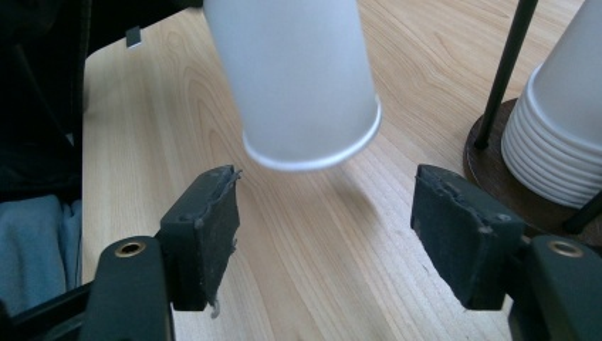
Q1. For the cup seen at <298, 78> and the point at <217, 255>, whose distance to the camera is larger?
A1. cup seen at <298, 78>

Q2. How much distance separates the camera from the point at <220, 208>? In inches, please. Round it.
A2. 3

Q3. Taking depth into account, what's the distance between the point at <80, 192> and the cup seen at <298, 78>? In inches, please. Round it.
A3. 12

